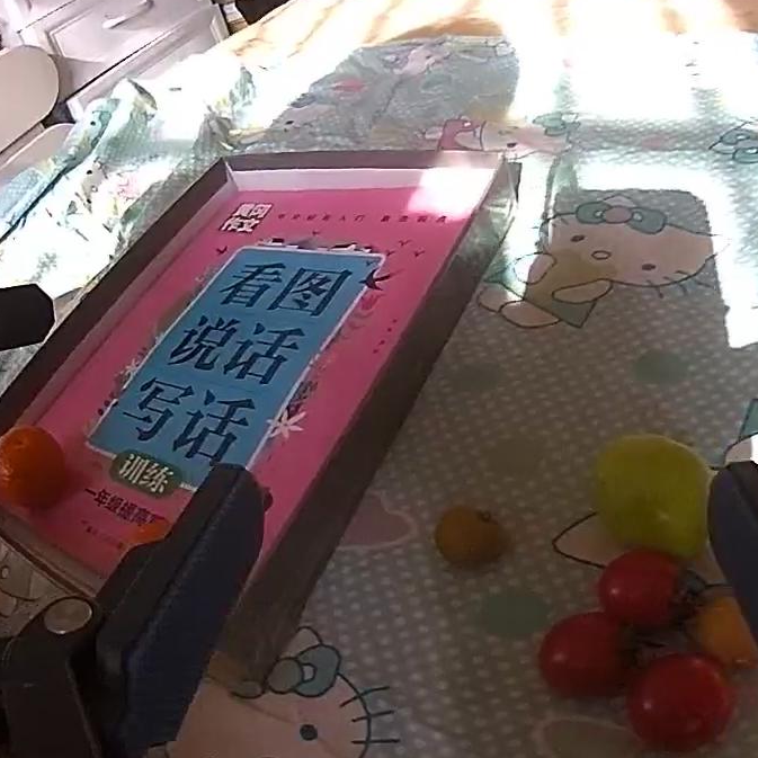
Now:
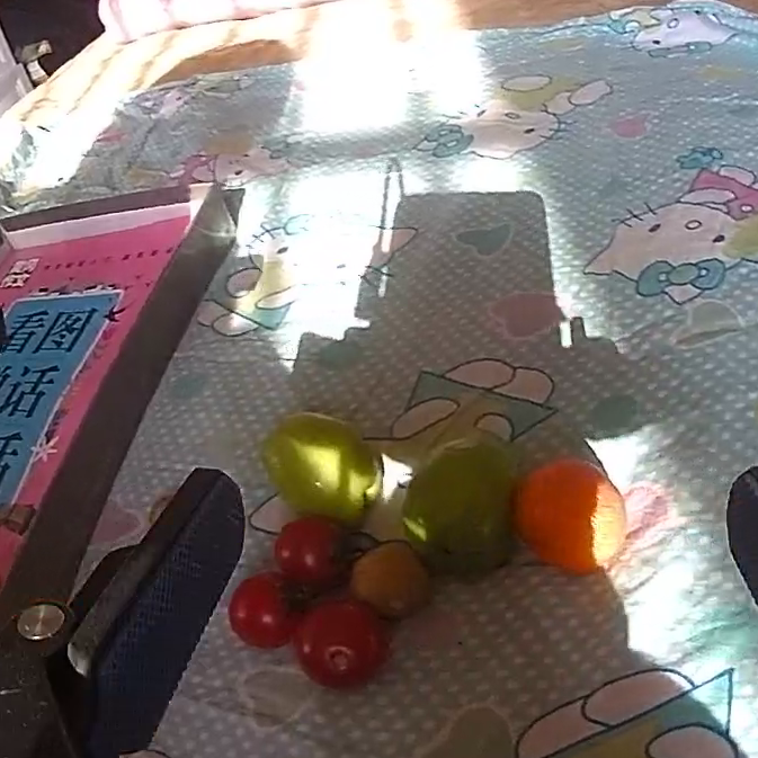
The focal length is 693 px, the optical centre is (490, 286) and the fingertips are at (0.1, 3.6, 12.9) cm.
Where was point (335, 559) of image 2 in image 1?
[673, 603]
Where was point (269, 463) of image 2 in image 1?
[595, 483]
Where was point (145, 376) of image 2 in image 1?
[421, 358]
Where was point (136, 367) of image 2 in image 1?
[418, 348]
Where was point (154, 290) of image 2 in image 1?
[428, 260]
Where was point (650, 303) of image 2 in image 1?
out of view
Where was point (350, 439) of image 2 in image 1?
[696, 467]
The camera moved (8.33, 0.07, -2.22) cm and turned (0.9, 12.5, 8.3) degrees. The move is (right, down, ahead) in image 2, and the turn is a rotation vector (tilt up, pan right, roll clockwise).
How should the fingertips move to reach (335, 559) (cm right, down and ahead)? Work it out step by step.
In image 1: (673, 603)
Lens distortion: too large to triangulate
Depth ≈ 22.6 cm
Right of the camera ≈ -5.5 cm
Down from the camera ≈ 9.6 cm
From the fingertips = (right, down, depth) - fingertips = (-5.5, 9.6, 22.6) - (0.1, 3.6, 12.9) = (-5.6, 6.0, 9.7) cm
Is that point where the fingertips would close? no
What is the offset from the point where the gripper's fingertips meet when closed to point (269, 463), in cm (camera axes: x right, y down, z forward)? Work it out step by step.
In image 1: (595, 483)
Lens distortion: too large to triangulate
Depth ≈ 25.1 cm
Right of the camera ≈ -8.5 cm
Down from the camera ≈ 6.8 cm
From the fingertips = (right, down, depth) - fingertips = (-8.5, 6.8, 25.1) - (0.1, 3.6, 12.9) = (-8.6, 3.2, 12.2) cm
Is that point where the fingertips would close? no
